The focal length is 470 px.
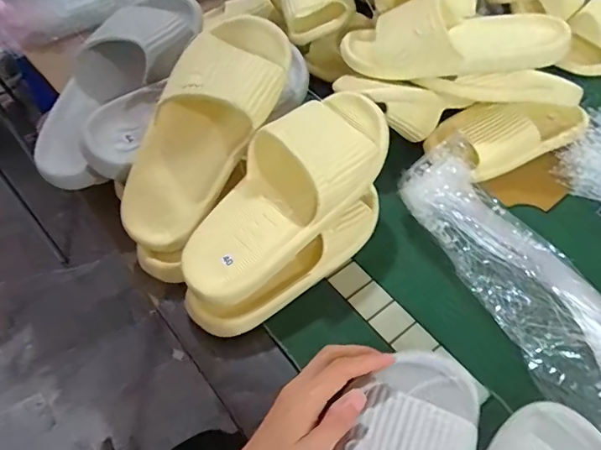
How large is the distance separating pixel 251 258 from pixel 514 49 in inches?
15.39

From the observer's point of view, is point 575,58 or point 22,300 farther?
point 22,300

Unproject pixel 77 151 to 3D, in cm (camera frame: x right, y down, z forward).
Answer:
(-24.6, -8.1, 51.8)

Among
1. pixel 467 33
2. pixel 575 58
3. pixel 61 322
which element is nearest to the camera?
pixel 467 33

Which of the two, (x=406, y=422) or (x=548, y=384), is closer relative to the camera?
(x=406, y=422)

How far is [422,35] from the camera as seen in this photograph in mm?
582

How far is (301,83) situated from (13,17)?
0.556 metres

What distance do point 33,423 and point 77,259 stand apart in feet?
2.261

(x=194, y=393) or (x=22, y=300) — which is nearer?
(x=194, y=393)

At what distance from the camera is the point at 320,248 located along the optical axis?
473 millimetres

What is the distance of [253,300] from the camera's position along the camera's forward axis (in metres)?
0.455

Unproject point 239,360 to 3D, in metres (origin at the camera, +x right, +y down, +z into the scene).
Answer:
(-0.058, 0.129, 0.446)

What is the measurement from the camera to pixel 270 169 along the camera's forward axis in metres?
0.487

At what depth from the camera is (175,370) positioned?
1.161 m

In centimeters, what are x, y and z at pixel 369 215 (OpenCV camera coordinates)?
(7.7, -1.1, 52.3)

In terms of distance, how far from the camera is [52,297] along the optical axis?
4.308 feet

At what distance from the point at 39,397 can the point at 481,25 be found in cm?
117.6

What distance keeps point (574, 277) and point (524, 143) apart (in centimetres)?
19.2

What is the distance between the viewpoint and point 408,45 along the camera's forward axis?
596 millimetres

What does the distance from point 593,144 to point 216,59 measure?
1.610ft

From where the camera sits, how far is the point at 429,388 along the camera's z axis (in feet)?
1.334

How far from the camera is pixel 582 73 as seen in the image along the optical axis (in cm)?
74.9

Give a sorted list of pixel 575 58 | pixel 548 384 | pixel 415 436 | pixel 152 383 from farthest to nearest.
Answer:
pixel 152 383 → pixel 575 58 → pixel 548 384 → pixel 415 436
